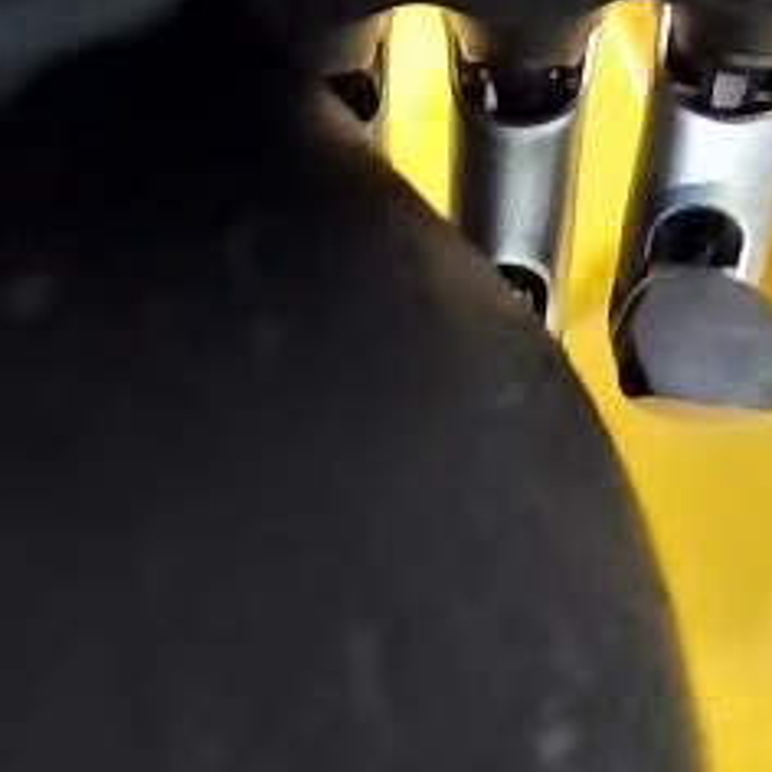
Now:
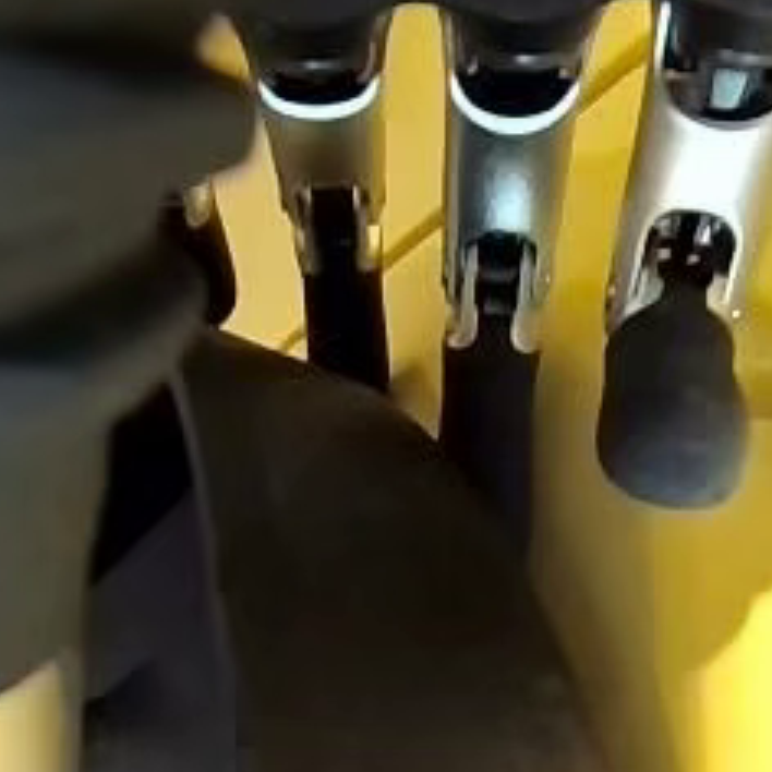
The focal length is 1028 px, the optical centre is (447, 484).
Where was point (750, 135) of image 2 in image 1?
on the gripper
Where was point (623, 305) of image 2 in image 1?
on the gripper
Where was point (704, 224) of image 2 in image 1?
on the gripper
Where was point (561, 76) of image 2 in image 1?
on the gripper
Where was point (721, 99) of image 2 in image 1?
on the gripper
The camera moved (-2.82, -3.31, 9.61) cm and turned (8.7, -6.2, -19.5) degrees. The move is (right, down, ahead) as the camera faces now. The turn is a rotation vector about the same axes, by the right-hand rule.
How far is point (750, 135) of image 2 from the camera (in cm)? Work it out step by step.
Same point in image 1: it moves with the camera, so can't triangulate
Depth: about 10.1 cm
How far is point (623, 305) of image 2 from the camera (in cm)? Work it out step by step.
Same point in image 1: it moves with the camera, so can't triangulate
Depth: about 12.2 cm
